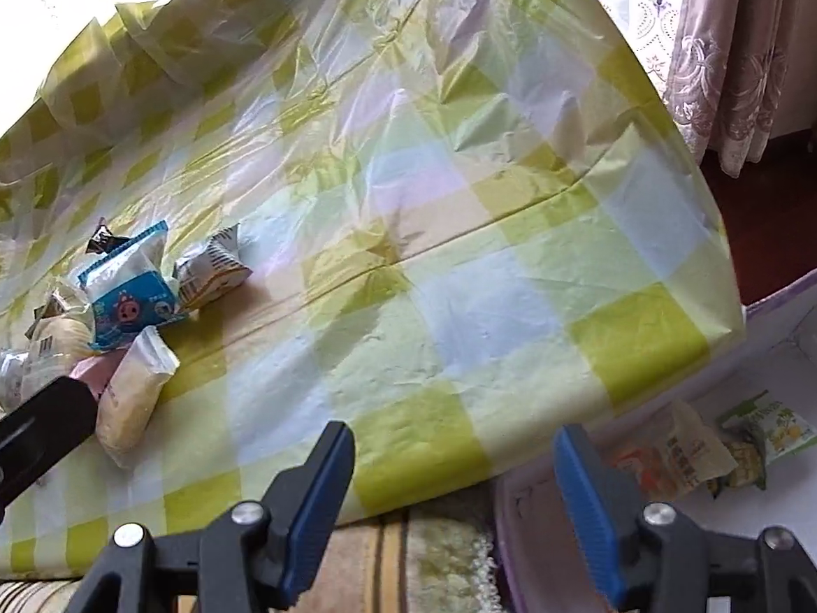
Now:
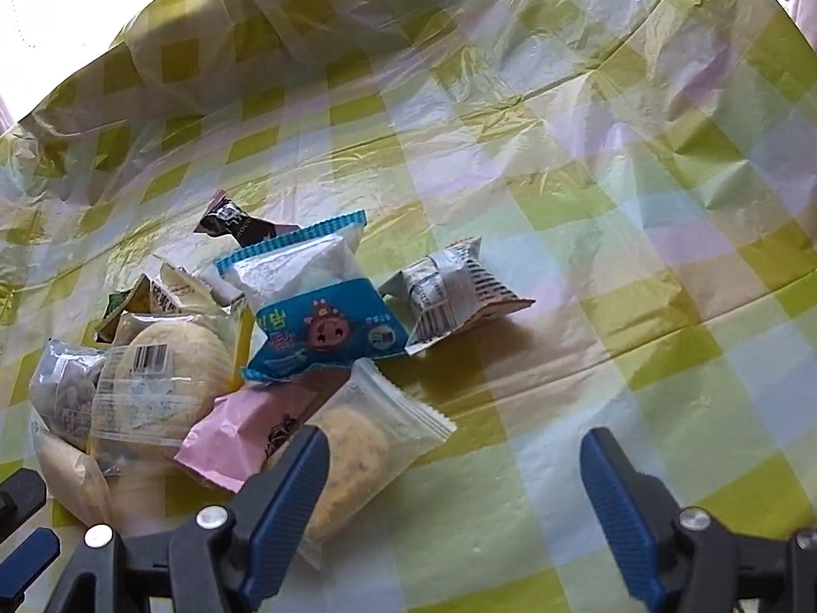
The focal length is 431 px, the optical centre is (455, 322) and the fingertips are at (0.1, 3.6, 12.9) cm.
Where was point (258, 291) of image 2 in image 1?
[93, 292]
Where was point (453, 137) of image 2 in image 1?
[268, 134]
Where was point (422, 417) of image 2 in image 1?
[166, 360]
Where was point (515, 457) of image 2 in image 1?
[227, 386]
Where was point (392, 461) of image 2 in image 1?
[148, 391]
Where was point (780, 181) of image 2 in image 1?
[533, 106]
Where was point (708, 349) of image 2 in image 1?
[395, 286]
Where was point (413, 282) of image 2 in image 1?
[178, 268]
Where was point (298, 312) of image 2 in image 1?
[111, 301]
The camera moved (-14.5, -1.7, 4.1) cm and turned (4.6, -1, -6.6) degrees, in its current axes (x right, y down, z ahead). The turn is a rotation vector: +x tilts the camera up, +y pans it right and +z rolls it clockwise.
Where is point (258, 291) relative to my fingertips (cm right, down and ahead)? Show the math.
Match in image 1: (93, 292)
Lens distortion: too large to triangulate
Estimated depth ≈ 17.2 cm
Right of the camera ≈ -8.5 cm
Down from the camera ≈ -1.3 cm
Offset = (right, down, depth) − fingertips = (-8.5, -1.3, 17.2) − (0.1, 3.6, 12.9) = (-8.6, -4.9, 4.3) cm
Between the fingers? no
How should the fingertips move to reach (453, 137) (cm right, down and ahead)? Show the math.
Match in image 1: (268, 134)
Lens distortion: too large to triangulate
Estimated depth ≈ 31.5 cm
Right of the camera ≈ -0.1 cm
Down from the camera ≈ -14.5 cm
Offset = (right, down, depth) − fingertips = (-0.1, -14.5, 31.5) − (0.1, 3.6, 12.9) = (-0.2, -18.1, 18.6) cm
Between the fingers? no
